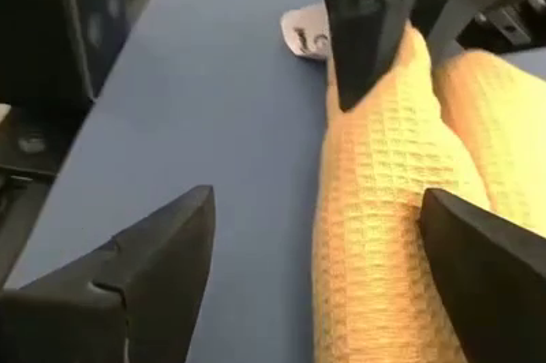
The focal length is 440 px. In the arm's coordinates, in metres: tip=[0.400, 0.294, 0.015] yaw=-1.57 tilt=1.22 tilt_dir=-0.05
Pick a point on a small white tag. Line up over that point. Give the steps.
Small white tag: pixel (303, 22)
Going straight down, the gripper lands at: (315, 222)
Gap right in the picture ~ 0.001 m
Gap up in the picture ~ 0.109 m
Picture right, in the arm's axes = (cos(yaw), sin(yaw)) = (cos(-1.57), sin(-1.57)) = (0.001, -1.000)
Picture up, in the arm's axes = (-sin(yaw), cos(yaw)) = (1.000, 0.001)
Move = gap right * picture right + gap up * picture up = 0.001 * (0.001, -1.000) + 0.109 * (1.000, 0.001) = (0.109, -0.001) m
Target = tip + move = (0.400, 0.294) + (0.109, -0.001) = (0.509, 0.293) m
Length of the move = sqrt(0.109**2 + (-0.001)**2) = 0.109 m
Lined up before the move (within 0.02 m)? 0.109 >= 0.02, so no
